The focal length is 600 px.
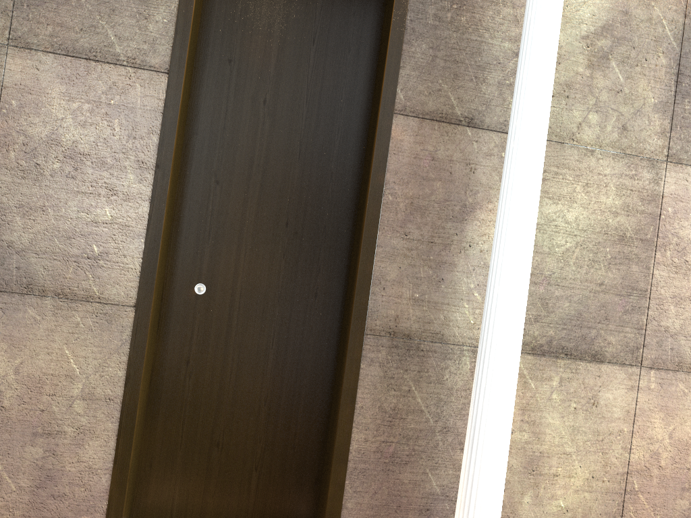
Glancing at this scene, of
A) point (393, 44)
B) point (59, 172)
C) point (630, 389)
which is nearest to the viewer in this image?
point (59, 172)

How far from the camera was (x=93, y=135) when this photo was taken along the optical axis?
8.22ft

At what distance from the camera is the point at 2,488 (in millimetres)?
2458

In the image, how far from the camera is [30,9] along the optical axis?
8.08 ft

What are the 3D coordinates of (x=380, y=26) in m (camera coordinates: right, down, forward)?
(0.17, -1.14, 2.93)

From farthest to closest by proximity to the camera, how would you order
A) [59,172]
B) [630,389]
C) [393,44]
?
[630,389]
[393,44]
[59,172]

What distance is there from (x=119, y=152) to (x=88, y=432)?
118cm

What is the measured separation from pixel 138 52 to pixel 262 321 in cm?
130

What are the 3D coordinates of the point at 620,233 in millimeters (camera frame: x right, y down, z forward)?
(1319, -125, 2871)

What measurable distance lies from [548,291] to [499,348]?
1.72ft

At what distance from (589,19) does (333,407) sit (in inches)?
87.0

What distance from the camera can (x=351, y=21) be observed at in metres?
2.90

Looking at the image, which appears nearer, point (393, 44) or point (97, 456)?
point (97, 456)

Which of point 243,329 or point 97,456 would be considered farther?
point 243,329

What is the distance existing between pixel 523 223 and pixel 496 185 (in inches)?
14.2

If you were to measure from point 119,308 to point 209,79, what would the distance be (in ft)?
3.72

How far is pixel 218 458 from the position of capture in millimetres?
2820

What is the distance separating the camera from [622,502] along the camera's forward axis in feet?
9.45

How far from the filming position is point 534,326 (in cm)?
281

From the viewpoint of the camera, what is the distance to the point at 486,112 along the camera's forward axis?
2.76 meters

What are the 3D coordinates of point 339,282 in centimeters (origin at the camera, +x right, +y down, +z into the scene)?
(-3, 11, 290)

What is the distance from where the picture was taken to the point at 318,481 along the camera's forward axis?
9.49ft

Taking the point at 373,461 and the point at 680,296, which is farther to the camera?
the point at 680,296
